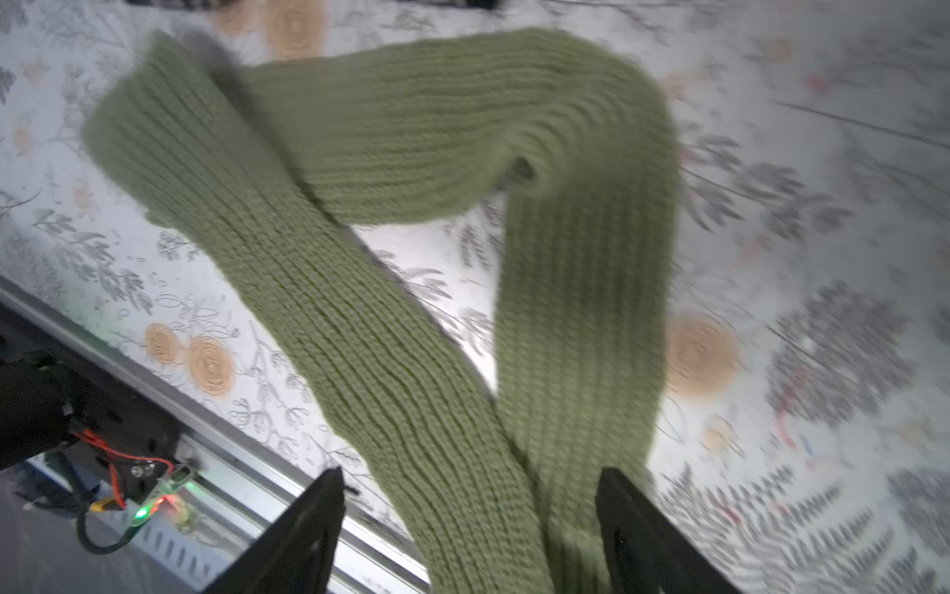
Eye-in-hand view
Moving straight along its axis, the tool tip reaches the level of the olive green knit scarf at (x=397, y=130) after 5 in.
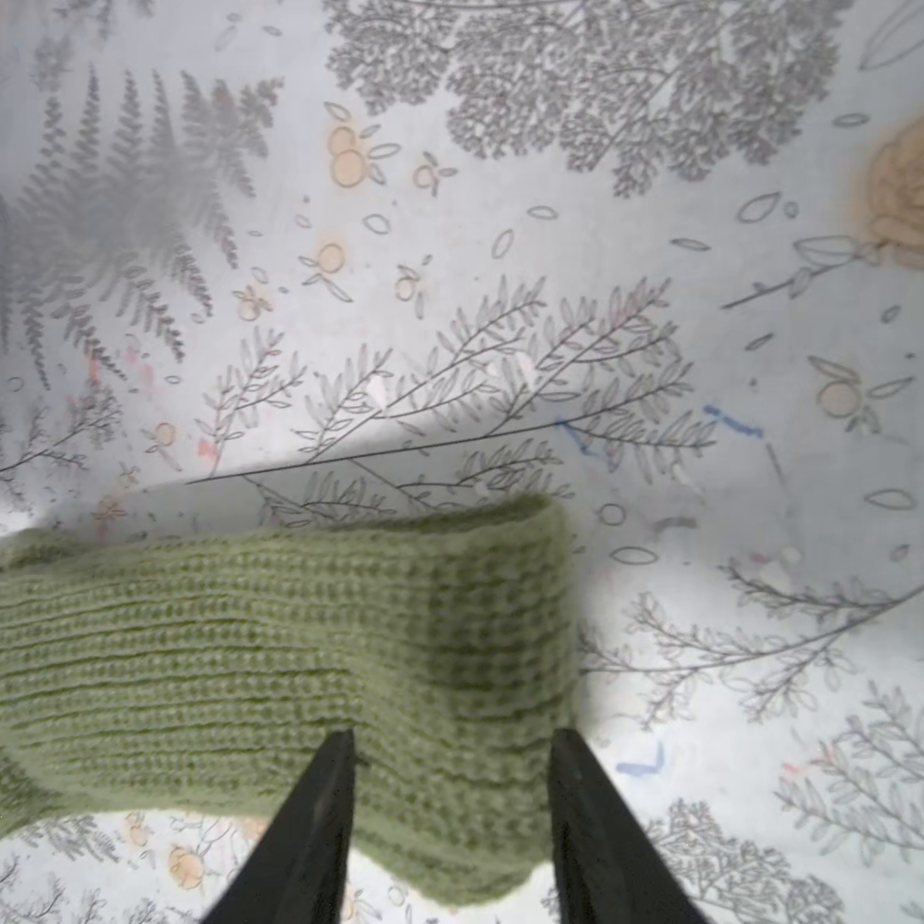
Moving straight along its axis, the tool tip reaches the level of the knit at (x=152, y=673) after 2 in.
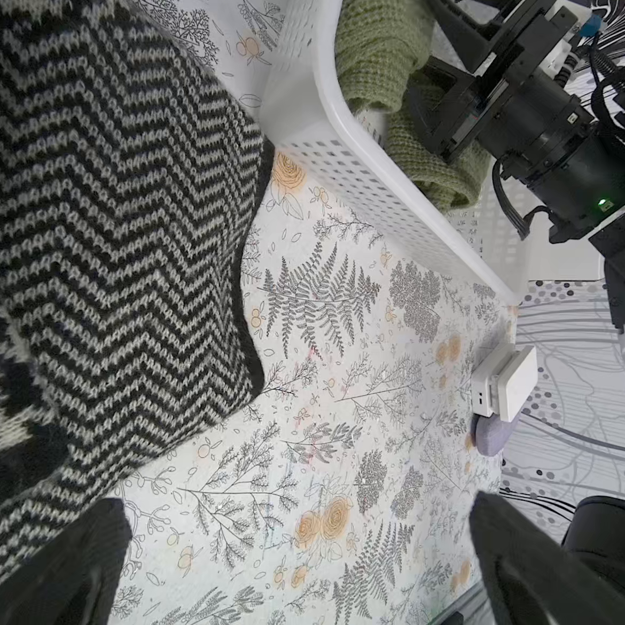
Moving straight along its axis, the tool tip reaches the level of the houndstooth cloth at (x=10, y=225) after 3 in.
